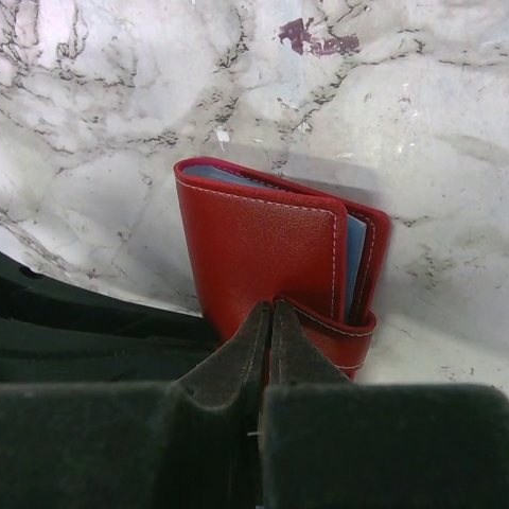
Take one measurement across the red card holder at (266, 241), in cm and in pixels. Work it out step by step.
Actual size ≈ 7.2 cm
Opposite edges: (186, 240), (373, 293)
Apparent size = sqrt((373 - 186)^2 + (293 - 240)^2) = 194 px
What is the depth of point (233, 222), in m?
0.14
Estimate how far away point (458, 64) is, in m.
0.10
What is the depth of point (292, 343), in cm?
10.3
